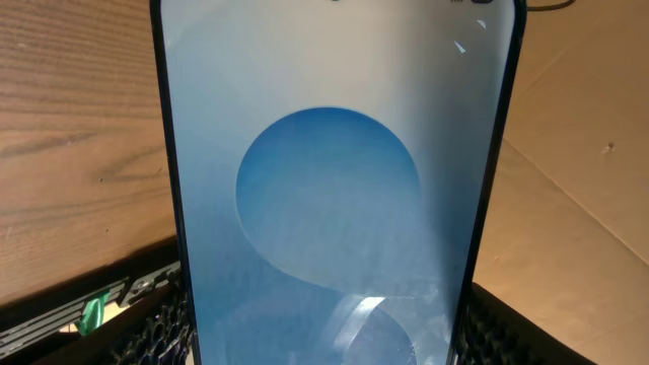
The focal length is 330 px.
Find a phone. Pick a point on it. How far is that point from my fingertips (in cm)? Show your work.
Where the fingertips would meet: at (324, 299), depth ~ 9.5 cm
Phone: at (335, 96), depth ~ 6.9 cm
Ahead = object depth - fingertip depth = 6.9 - 9.5 = -2.6 cm
Right of the fingertips ~ 0.3 cm
Down from the fingertips ~ -5.2 cm
Distance = sqrt(ahead**2 + right**2 + down**2) = sqrt((-2.6)**2 + 0.3**2 + (-5.2)**2) = 5.8 cm
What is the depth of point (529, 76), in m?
0.69
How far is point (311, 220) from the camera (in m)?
0.08
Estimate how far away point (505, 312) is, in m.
0.07
